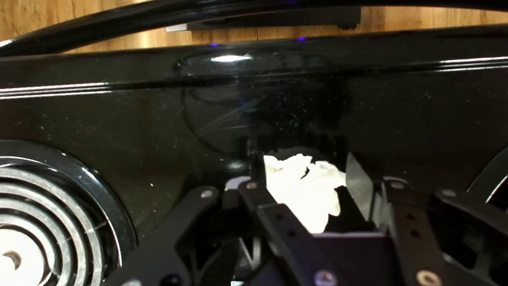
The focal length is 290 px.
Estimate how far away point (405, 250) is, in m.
0.086
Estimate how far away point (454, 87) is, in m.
0.203
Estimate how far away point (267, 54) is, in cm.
20.4
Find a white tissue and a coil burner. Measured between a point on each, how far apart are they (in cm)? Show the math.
White tissue: at (299, 190), depth ≈ 20.9 cm
Coil burner: at (68, 237), depth ≈ 22.1 cm
Difference across the image ≈ 17.8 cm
Depth difference = 22.1 - 20.9 = 1.2 cm
Distance = √(difference across the image² + depth difference²) = √(17.8² + 1.2²) = 17.8 cm
